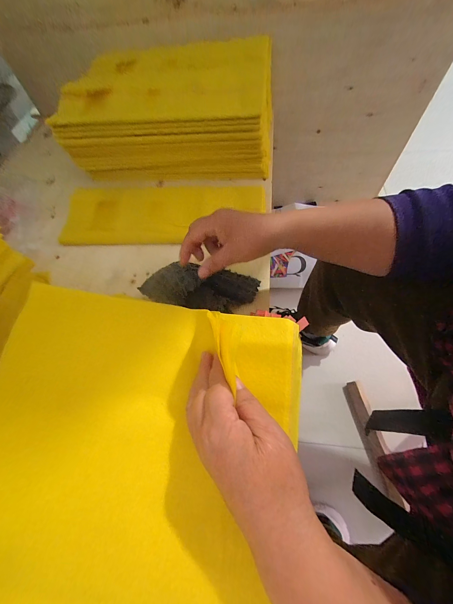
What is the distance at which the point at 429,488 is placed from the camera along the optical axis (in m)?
0.219

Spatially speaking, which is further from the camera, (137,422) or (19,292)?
(19,292)

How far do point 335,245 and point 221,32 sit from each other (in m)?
0.620

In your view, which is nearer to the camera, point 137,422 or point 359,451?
point 137,422

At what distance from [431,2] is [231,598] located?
906mm

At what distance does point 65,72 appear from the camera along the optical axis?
1.988 feet

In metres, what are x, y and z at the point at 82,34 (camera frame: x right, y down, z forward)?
(-0.328, -0.612, 0.535)

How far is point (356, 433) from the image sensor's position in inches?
24.42

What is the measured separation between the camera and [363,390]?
0.635 meters

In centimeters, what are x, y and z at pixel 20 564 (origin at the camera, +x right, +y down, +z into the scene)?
(-16.5, 21.0, 18.7)

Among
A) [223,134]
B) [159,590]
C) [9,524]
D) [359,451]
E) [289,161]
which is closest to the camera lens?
[159,590]

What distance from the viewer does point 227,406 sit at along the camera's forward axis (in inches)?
7.05

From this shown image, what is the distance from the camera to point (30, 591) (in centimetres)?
18.0

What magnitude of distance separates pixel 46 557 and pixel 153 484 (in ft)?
0.310

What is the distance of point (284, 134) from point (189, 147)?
1.223 feet

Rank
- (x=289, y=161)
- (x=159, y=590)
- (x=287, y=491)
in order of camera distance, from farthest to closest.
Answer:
(x=289, y=161) → (x=159, y=590) → (x=287, y=491)

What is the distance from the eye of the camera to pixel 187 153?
422 mm

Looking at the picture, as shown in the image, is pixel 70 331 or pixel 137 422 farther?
pixel 70 331

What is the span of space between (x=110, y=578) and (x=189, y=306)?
0.832 ft

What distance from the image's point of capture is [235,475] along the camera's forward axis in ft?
0.504

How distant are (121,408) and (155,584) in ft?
0.429

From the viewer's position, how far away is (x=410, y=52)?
1.635ft

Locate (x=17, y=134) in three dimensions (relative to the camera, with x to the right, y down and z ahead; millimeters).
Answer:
(-618, -495, 693)
